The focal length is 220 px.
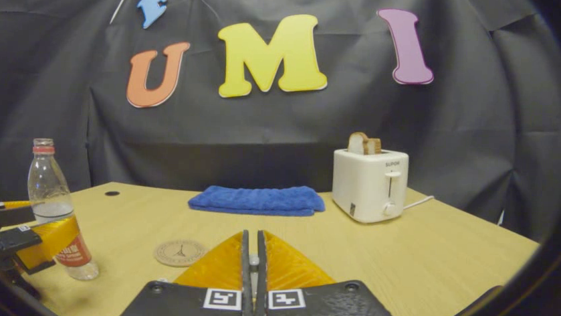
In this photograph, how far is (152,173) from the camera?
772 mm

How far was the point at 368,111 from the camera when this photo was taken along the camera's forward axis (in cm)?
63.3

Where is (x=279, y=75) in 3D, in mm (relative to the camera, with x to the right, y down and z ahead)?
(2, -302, 668)

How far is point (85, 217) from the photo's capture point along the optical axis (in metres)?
0.368

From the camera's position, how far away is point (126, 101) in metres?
0.723

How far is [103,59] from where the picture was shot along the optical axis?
65.7 cm

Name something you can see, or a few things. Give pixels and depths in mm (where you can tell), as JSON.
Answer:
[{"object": "bottle", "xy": [57, 212]}, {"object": "round coaster", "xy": [180, 252], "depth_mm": 305}, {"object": "folded blue towel", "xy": [257, 200], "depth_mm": 608}, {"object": "white toaster", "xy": [370, 185], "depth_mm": 430}]

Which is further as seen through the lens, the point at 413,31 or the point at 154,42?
the point at 154,42

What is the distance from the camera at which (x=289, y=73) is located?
65.7 cm

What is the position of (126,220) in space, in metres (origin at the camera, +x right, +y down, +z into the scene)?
(-0.357, 0.174, 0.409)

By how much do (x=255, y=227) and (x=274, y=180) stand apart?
29.0cm

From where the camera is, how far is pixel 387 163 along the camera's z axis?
418 mm

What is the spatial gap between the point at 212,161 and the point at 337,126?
0.436 m

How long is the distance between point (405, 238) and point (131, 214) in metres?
0.626

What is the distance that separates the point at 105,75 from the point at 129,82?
14.5 centimetres

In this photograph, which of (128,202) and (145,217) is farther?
(128,202)

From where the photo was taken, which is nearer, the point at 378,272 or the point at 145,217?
the point at 378,272

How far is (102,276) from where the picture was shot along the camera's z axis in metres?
0.187
